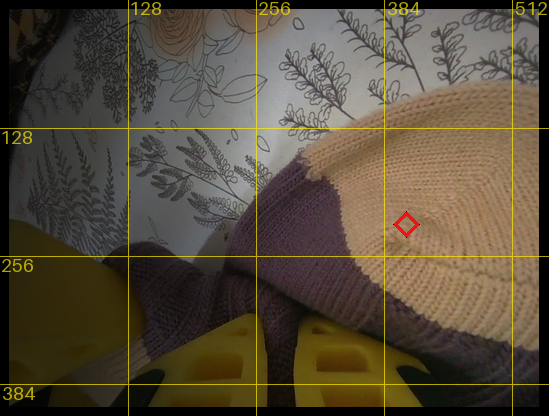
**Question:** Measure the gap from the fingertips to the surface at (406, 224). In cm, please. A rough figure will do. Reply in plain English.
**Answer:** Roughly 5 cm.

